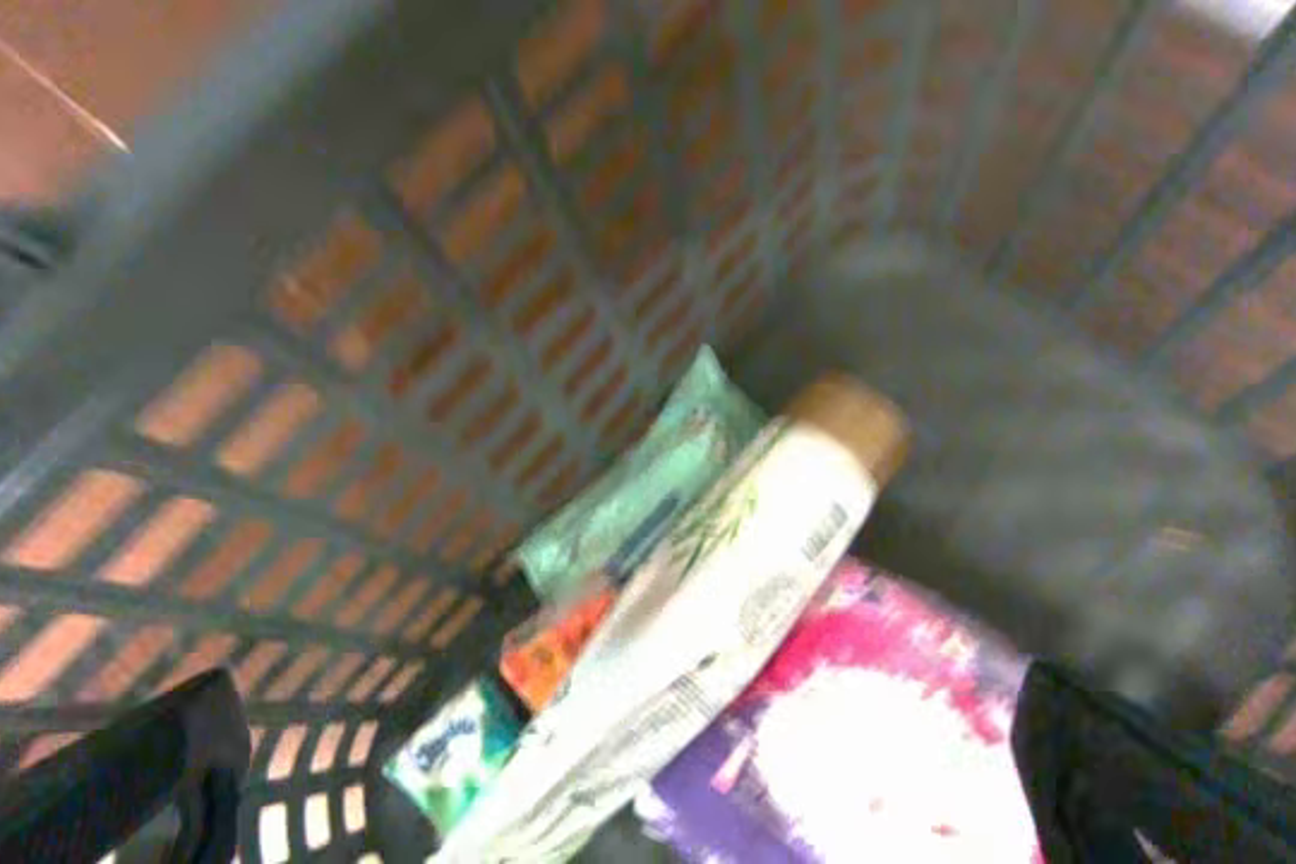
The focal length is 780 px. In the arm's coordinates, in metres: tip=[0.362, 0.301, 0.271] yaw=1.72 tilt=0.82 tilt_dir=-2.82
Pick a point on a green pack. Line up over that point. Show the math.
Green pack: at (634, 490)
Spot straight below the gripper: (730, 713)
Error right in the image ≈ -0.036 m
Error up in the image ≈ 0.083 m
Image right, in the arm's axes = (cos(yaw), sin(yaw)) = (cos(1.72), sin(1.72)) = (-0.149, 0.989)
Image up, in the arm's axes = (-sin(yaw), cos(yaw)) = (-0.989, -0.149)
Move = error right × image right + error up × image up = -0.036 × (-0.149, 0.989) + 0.083 × (-0.989, -0.149) = (-0.077, -0.048) m
New position = tip + move = (0.362, 0.301) + (-0.077, -0.048) = (0.285, 0.253) m
Length of the move = √((-0.077)² + (-0.048)²) = 0.091 m
Lined up before moving (within 0.02 m)? 0.091 ≥ 0.02, so no
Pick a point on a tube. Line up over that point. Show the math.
Tube: at (704, 598)
Spot straight below the gripper: (730, 713)
Error right in the image ≈ -0.006 m
Error up in the image ≈ 0.036 m
Image right, in the arm's axes = (cos(yaw), sin(yaw)) = (cos(1.72), sin(1.72)) = (-0.149, 0.989)
Image up, in the arm's axes = (-sin(yaw), cos(yaw)) = (-0.989, -0.149)
Move = error right × image right + error up × image up = -0.006 × (-0.149, 0.989) + 0.036 × (-0.989, -0.149) = (-0.035, -0.011) m
New position = tip + move = (0.362, 0.301) + (-0.035, -0.011) = (0.327, 0.290) m
Length of the move = √((-0.035)² + (-0.011)²) = 0.037 m
Lined up before moving (within 0.02 m)? 0.037 ≥ 0.02, so no
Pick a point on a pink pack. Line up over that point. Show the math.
Pink pack: at (920, 718)
Spot straight below the gripper: (730, 713)
Error right in the image ≈ 0.063 m
Error up in the image ≈ -0.001 m
Image right, in the arm's axes = (cos(yaw), sin(yaw)) = (cos(1.72), sin(1.72)) = (-0.149, 0.989)
Image up, in the arm's axes = (-sin(yaw), cos(yaw)) = (-0.989, -0.149)
Move = error right × image right + error up × image up = 0.063 × (-0.149, 0.989) + (-0.001) × (-0.989, -0.149) = (-0.008, 0.062) m
New position = tip + move = (0.362, 0.301) + (-0.008, 0.062) = (0.354, 0.363) m
Length of the move = √((-0.008)² + 0.062²) = 0.063 m
Lined up before moving (within 0.02 m)? 0.063 ≥ 0.02, so no
